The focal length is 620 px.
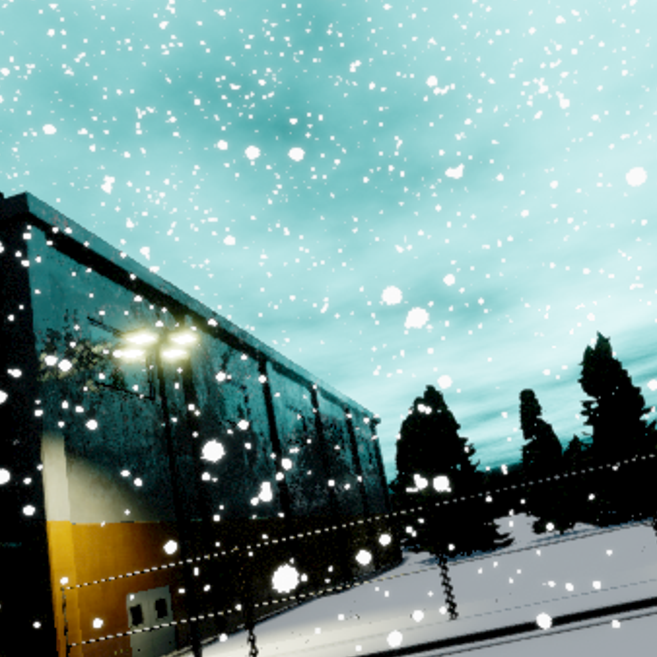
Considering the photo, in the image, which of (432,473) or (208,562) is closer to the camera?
(208,562)

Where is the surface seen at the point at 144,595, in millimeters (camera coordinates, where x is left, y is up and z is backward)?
(6692, -10054, -23316)

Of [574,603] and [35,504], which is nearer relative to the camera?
[574,603]

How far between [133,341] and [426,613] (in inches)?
474

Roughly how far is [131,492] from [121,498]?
682mm

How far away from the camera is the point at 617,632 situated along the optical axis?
10.7 m

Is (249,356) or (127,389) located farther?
(249,356)

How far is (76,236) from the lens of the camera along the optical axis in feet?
79.9

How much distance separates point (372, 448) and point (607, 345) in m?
29.6

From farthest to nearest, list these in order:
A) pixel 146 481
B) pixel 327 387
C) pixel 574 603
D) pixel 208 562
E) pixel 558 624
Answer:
pixel 327 387
pixel 208 562
pixel 146 481
pixel 574 603
pixel 558 624

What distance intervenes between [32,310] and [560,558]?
75.7 feet

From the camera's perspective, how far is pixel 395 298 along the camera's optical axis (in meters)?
4.45

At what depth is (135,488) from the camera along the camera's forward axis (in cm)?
2459

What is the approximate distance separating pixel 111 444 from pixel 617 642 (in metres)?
19.2

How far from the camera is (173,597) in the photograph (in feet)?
81.1

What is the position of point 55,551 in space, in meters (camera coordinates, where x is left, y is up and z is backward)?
(7.95, -6.73, -19.13)

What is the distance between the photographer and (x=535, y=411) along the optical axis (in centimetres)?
4590

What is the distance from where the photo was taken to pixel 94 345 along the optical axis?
25.3m

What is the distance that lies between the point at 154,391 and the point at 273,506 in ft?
39.9

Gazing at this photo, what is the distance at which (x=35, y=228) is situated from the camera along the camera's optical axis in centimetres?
2316

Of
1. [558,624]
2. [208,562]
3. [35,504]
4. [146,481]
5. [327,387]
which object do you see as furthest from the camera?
[327,387]

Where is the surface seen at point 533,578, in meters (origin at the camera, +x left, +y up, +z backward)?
(-7.56, -9.29, -21.31)

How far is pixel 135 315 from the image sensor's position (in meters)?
28.5
